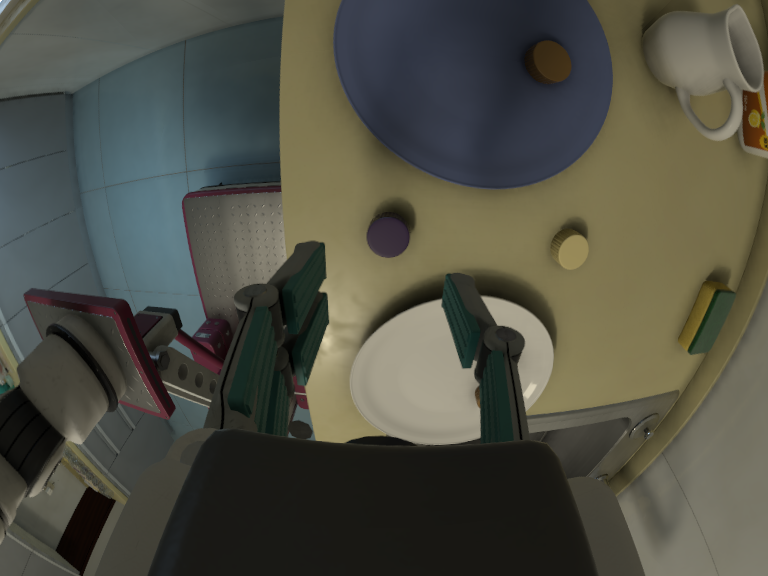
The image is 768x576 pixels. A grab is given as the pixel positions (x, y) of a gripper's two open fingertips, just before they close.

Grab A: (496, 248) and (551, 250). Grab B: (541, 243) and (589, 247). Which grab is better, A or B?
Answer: B

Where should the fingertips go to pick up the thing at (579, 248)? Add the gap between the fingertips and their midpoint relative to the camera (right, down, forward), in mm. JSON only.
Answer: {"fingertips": [[549, 271], [582, 220]], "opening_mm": 52, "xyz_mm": [152, -35, 222]}

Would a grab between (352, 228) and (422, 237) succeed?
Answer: Yes

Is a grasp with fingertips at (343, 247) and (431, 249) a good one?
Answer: Yes

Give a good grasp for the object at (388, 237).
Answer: [[353, 231], [422, 234]]

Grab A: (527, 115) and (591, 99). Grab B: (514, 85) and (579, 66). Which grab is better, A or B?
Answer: B

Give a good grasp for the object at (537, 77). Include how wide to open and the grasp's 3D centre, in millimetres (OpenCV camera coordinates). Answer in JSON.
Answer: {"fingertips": [[526, 32], [560, 96]], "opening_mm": 53, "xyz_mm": [112, -156, 153]}

